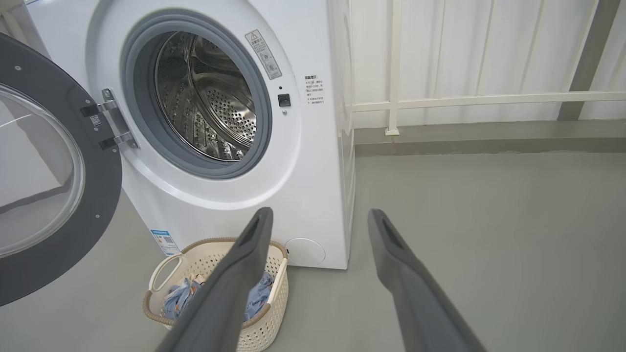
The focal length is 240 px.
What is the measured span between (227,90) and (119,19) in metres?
0.328

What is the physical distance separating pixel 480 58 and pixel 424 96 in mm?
269

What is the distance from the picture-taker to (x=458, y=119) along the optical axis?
1.246 meters

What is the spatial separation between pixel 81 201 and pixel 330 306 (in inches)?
21.96

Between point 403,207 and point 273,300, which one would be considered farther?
point 403,207

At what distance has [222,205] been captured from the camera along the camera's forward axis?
1.947ft

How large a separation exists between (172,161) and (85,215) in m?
0.194

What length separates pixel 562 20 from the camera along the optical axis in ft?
2.934

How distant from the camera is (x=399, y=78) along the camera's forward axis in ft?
3.649

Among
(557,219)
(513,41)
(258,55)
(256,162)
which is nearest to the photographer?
(258,55)

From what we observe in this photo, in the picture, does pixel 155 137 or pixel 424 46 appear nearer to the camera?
pixel 155 137

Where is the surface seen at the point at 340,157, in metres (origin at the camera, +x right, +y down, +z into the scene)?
(0.058, -0.029, 0.466)

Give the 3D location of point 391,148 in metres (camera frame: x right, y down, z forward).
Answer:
(0.398, -0.120, 1.184)

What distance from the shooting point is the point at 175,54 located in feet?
1.889

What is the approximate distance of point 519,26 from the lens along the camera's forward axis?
95.0cm

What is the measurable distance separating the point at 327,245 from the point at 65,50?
678 millimetres

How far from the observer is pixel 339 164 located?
45.9 centimetres

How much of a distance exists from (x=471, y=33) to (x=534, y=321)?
1079 millimetres

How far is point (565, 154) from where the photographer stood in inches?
38.73

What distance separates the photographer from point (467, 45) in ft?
3.395

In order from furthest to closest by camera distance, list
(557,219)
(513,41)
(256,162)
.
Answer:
1. (513,41)
2. (557,219)
3. (256,162)

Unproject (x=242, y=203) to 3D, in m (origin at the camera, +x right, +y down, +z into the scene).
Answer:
(-0.161, 0.073, 0.578)
